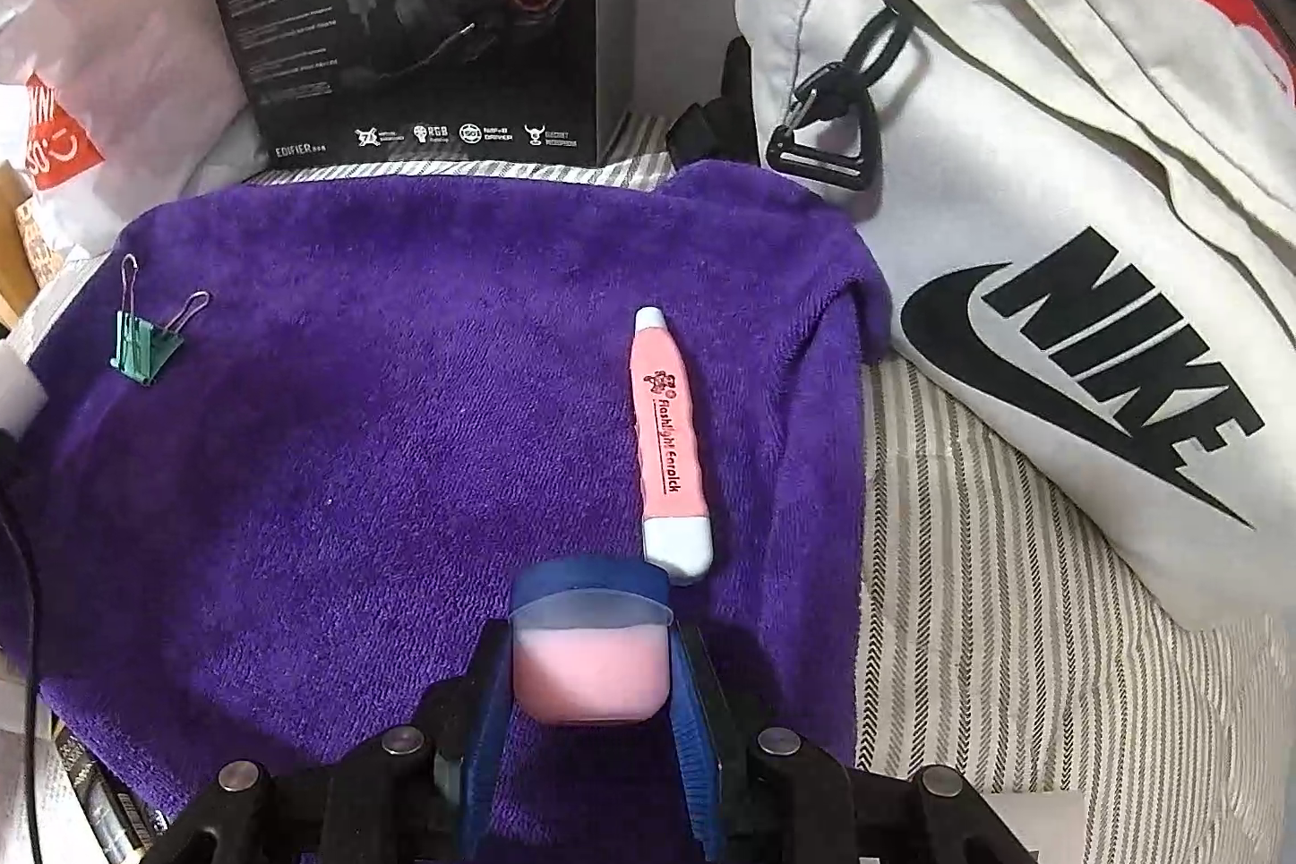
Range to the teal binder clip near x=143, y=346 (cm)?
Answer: 16.8
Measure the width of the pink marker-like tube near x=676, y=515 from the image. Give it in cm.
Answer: 1.5
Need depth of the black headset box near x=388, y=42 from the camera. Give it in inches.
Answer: 7.2
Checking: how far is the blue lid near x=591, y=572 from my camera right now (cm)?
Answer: 11.7
